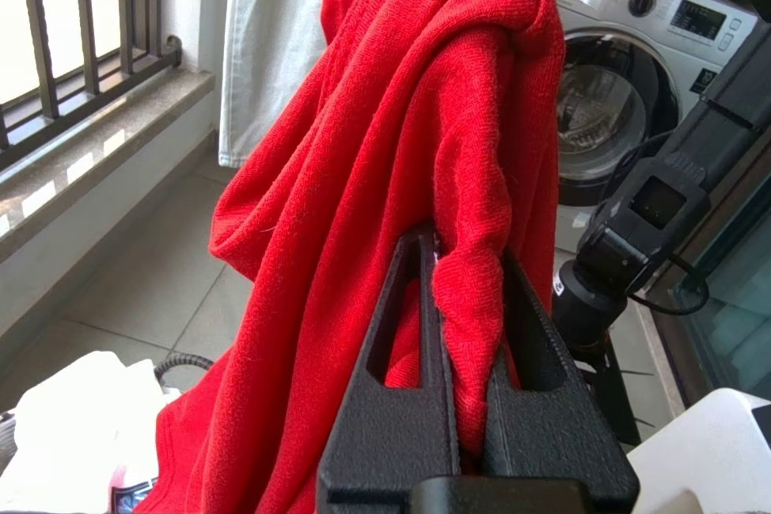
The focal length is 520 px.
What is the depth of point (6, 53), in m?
0.901
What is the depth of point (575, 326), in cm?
59.5
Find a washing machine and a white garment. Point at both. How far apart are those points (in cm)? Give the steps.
Washing machine: at (655, 33), depth ≈ 138.6 cm
White garment: at (85, 454), depth ≈ 53.2 cm
Difference across the image ≈ 130.4 cm
Depth difference = 138.6 − 53.2 = 85.4 cm
Straight-line distance = √(difference across the image² + depth difference²) = √(130.4² + 85.4²) = 155.9 cm
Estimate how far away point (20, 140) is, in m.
0.909
